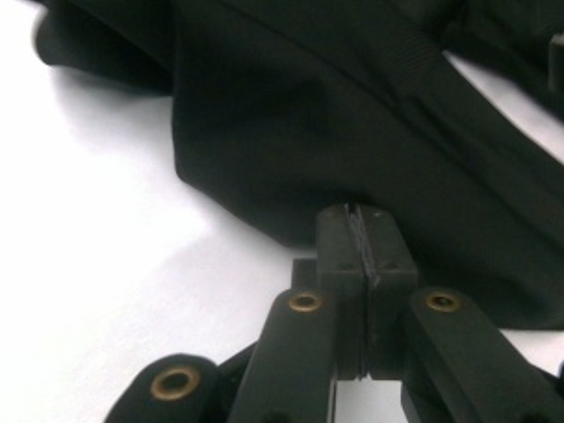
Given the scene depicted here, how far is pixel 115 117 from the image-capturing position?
0.14 meters

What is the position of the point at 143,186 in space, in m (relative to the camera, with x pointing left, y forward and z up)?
(0.044, 0.132, 0.008)

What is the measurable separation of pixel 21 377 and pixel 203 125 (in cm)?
7.9

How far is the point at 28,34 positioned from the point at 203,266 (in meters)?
0.11

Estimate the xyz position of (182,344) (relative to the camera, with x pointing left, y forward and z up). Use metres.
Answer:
(0.028, 0.115, -0.037)

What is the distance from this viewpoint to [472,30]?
0.18 metres

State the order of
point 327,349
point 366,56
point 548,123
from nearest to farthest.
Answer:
1. point 327,349
2. point 366,56
3. point 548,123

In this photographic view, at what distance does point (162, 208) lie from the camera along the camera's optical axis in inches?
5.11

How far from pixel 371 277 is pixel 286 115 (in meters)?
0.05

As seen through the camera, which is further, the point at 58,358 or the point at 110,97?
the point at 110,97

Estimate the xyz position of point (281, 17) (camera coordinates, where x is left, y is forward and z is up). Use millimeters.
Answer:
(0, 98, 47)

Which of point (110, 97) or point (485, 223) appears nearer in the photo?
point (485, 223)

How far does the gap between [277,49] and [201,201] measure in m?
0.06

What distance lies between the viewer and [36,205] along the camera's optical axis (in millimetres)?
124

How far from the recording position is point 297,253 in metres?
0.11

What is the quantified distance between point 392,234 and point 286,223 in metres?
0.03

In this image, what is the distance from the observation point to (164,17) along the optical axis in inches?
3.91

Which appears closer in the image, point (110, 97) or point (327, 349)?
point (327, 349)

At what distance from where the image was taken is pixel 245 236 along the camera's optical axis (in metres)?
0.12

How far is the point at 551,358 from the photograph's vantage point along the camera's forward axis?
123mm

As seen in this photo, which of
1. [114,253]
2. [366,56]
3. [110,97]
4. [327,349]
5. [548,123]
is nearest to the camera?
[327,349]

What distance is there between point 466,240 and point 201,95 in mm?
78

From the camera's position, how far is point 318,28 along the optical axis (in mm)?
98
